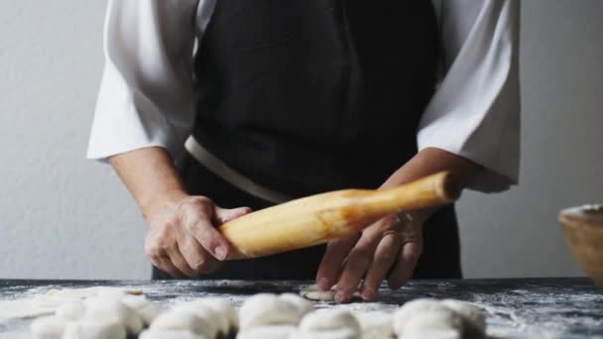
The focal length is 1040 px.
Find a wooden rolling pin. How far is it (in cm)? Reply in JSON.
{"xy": [329, 215], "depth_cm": 107.5}
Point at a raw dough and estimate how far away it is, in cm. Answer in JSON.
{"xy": [268, 311], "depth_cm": 98.3}
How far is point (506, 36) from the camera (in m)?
1.441
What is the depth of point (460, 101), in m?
1.442
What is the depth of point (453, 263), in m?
1.534
